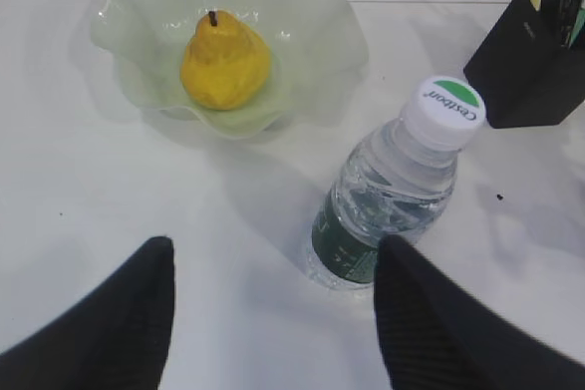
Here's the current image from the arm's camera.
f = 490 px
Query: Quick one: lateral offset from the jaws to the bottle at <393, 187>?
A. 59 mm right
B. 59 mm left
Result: A.
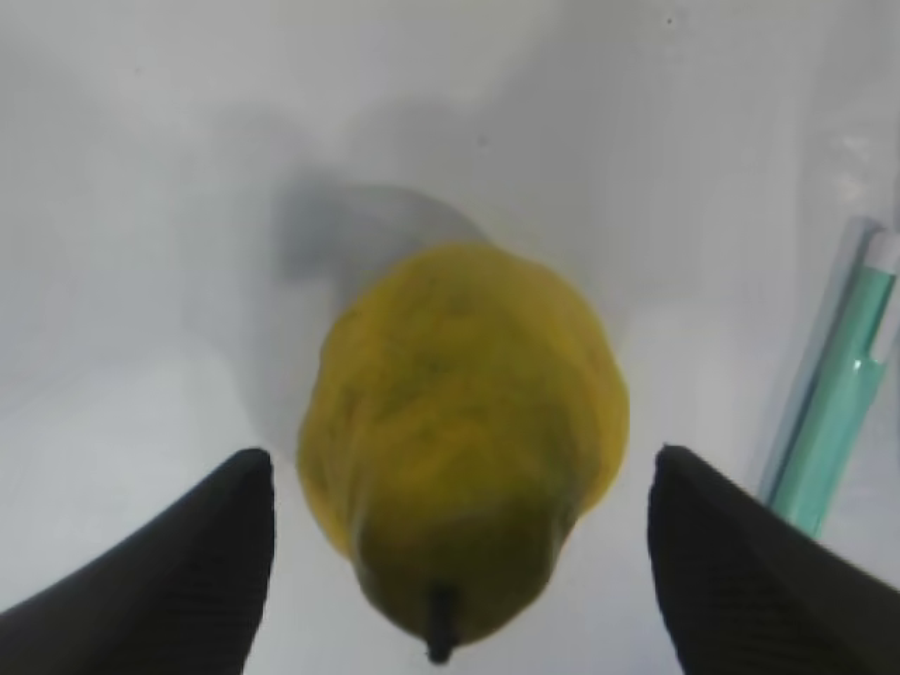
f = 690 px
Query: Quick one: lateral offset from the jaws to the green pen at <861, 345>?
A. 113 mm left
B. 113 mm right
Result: B.
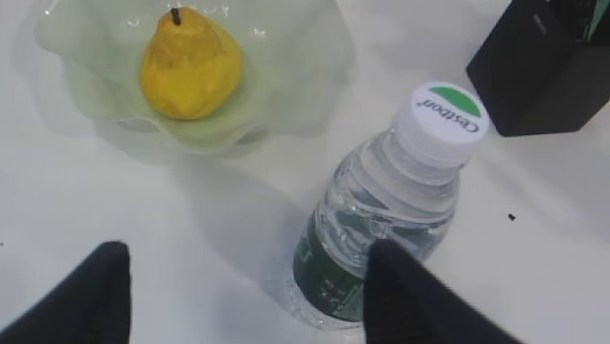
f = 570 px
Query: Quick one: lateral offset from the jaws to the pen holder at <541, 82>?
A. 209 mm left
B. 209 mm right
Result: B.
